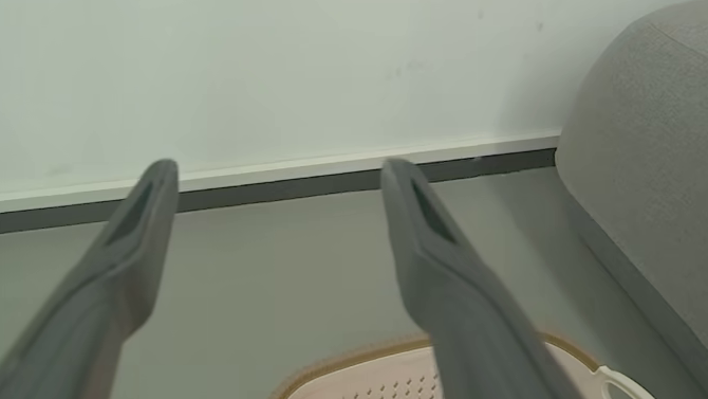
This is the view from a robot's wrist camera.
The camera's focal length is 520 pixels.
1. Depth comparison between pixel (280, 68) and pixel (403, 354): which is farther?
pixel (280, 68)
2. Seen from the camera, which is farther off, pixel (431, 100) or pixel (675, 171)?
pixel (431, 100)
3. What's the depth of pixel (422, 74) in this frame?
around 27.8 inches
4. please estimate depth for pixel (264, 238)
around 28.9 inches
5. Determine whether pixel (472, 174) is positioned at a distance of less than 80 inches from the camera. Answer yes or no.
yes
